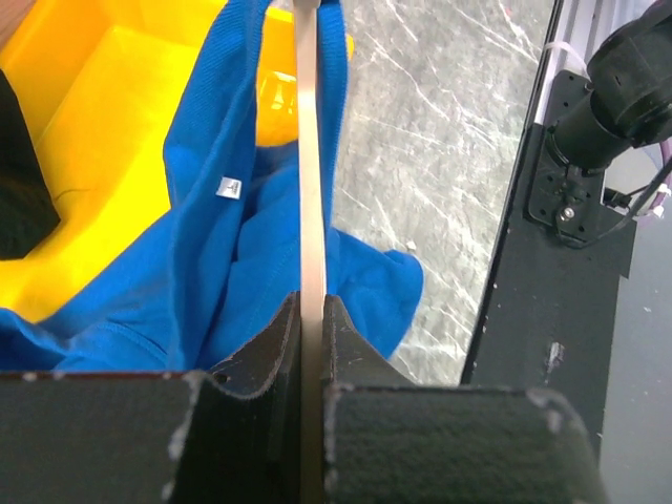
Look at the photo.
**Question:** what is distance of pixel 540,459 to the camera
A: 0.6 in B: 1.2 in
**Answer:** B

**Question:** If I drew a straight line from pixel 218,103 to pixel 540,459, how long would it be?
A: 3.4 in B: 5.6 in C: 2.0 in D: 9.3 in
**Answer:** D

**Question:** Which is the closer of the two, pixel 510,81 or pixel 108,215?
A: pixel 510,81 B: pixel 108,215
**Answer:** B

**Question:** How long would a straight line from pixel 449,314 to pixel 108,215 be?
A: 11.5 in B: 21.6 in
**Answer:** A

